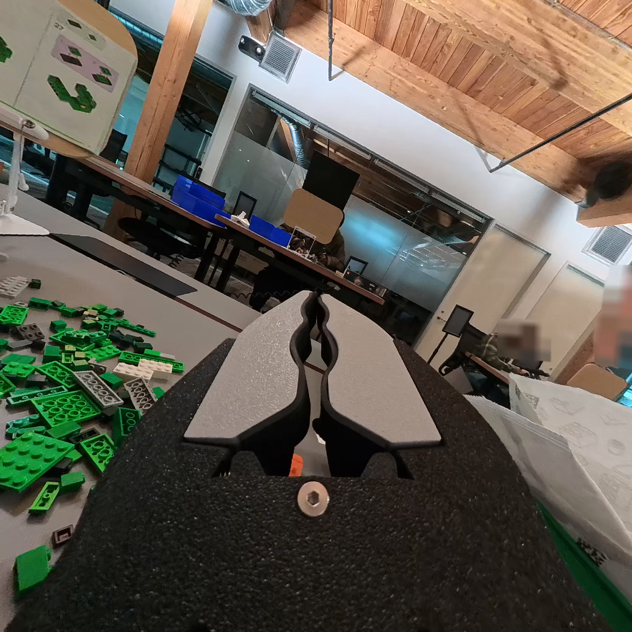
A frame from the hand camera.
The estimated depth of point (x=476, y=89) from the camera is 3.142 m.
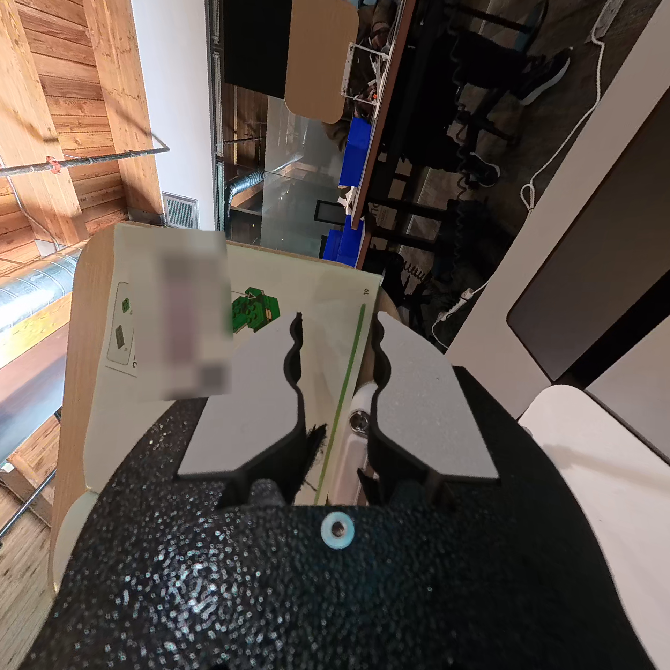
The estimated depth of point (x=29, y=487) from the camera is 2.647 m.
